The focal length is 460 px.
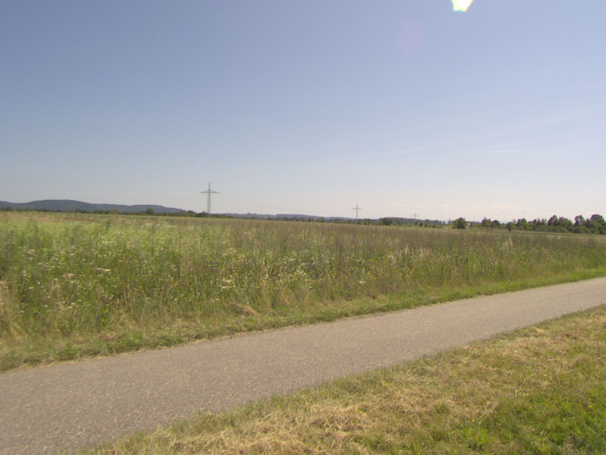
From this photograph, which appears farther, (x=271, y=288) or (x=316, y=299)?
(x=271, y=288)

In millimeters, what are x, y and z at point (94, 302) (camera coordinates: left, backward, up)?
(4005, -8750, -1392)

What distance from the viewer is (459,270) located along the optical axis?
53.6 feet

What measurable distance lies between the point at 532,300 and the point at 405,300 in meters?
4.02

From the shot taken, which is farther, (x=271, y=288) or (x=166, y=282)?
(x=271, y=288)

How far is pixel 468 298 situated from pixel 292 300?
5.41m

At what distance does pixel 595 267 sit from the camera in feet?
77.1

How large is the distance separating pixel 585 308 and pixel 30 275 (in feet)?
43.5

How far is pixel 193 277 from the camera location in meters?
12.8

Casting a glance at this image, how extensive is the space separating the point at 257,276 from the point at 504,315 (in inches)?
230

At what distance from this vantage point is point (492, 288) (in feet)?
45.8

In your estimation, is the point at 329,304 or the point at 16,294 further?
the point at 329,304

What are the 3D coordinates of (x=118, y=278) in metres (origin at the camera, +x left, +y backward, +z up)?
(4.74, -11.75, -1.27)

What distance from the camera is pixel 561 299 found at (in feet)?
41.8

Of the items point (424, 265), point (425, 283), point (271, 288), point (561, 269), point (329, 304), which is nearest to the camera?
point (329, 304)

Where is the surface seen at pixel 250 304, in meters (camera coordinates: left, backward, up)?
(1.12, -9.62, -1.55)

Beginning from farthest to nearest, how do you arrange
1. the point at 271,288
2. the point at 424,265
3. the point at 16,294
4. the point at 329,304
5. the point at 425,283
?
1. the point at 424,265
2. the point at 425,283
3. the point at 271,288
4. the point at 329,304
5. the point at 16,294

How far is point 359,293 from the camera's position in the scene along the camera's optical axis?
1157 centimetres

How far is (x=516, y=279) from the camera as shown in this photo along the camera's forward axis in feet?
54.8

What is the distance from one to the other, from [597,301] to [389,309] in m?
6.52

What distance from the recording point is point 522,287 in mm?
14840

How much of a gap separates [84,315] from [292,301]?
4222 mm

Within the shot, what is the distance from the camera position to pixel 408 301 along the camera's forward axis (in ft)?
36.3
